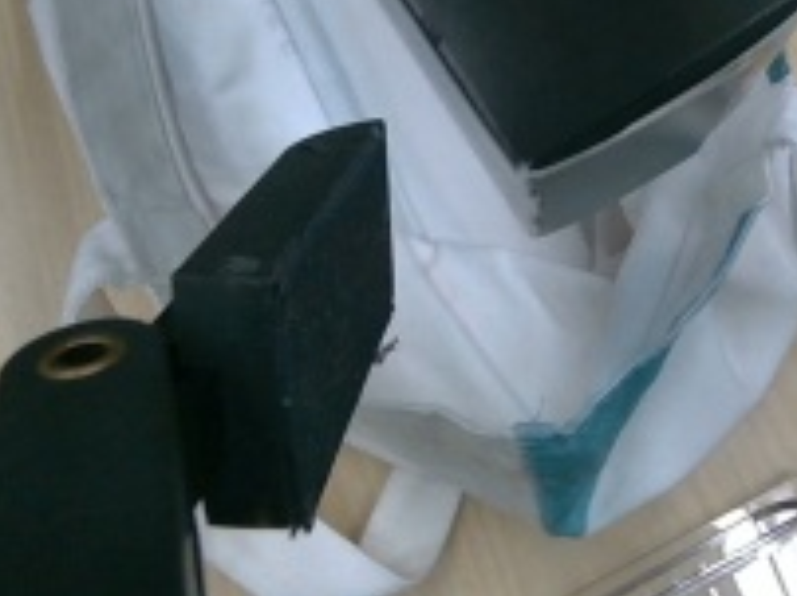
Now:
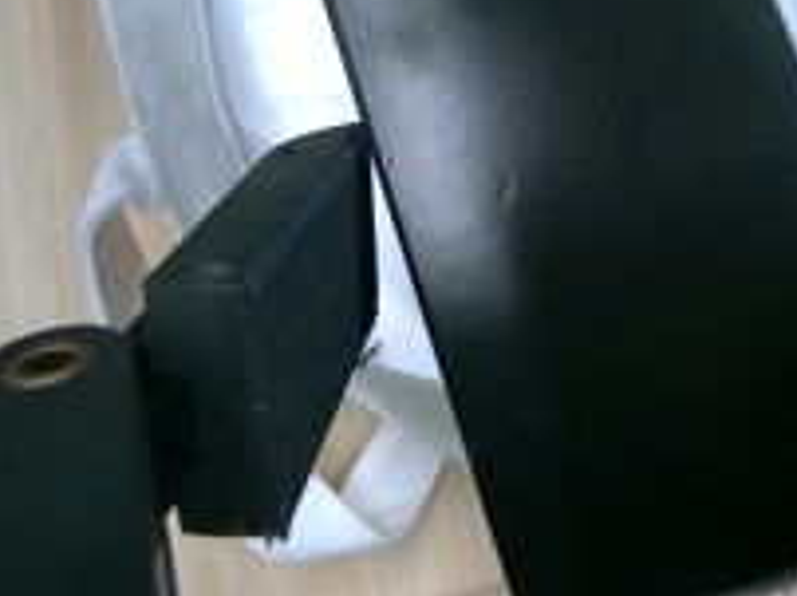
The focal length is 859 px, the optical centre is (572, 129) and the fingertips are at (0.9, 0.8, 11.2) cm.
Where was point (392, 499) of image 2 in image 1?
[411, 543]
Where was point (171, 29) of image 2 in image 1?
[134, 117]
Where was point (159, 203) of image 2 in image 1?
[137, 279]
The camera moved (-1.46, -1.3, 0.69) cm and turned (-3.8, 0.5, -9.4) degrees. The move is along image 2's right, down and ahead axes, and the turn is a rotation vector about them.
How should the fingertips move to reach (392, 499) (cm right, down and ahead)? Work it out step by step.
In image 1: (411, 543)
Lens distortion: small
Corrected for the turn = (411, 543) rotated by (3.8, -0.5, 9.4) degrees = (349, 445)
Disparity in y = 445 - 499 = -54 px
Pixels from centre = 445 - 129 = 316 px
Depth = (focal length * move down - pixels from centre * move ahead) / disparity = (859 * (-1.3) - 316 * 0.69) / (-54) = (-1116.7 - 218.04) / (-54) = -1334.74 / (-54) = 24.7 cm
Right of the camera = (x - centre x) * depth / focal length = (392 - 572) * 24.7 / 859 = -5.2 cm
Down from the camera = (y - centre y) * depth / focal length = (499 - 129) * 24.7 / 859 = 10.6 cm
From the fingertips = (right, down, depth) - fingertips = (-5.2, 10.6, 24.7) - (0.9, 0.8, 11.2) = (-6.1, 9.8, 13.5) cm
Would the fingertips close on that exact spot? no
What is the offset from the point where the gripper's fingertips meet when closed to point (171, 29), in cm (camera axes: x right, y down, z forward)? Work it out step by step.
In image 1: (134, 117)
Lens distortion: small
Corrected for the turn = (134, 117) rotated by (3.8, -0.5, 9.4) degrees = (135, -13)
Disparity in y = -13 - 29 = -42 px
Pixels from centre = -13 - 129 = -142 px
Depth = (focal length * move down - pixels from centre * move ahead) / disparity = (859 * (-1.3) - (-142) * 0.69) / (-42) = (-1116.7 - (-97.98)) / (-42) = -1018.72 / (-42) = 24.3 cm
Right of the camera = (x - centre x) * depth / focal length = (171 - 572) * 24.3 / 859 = -11.3 cm
Down from the camera = (y - centre y) * depth / focal length = (29 - 129) * 24.3 / 859 = -2.8 cm
From the fingertips = (right, down, depth) - fingertips = (-11.3, -2.8, 24.3) - (0.9, 0.8, 11.2) = (-12.2, -3.6, 13.1) cm
Would the fingertips close on that exact spot? no
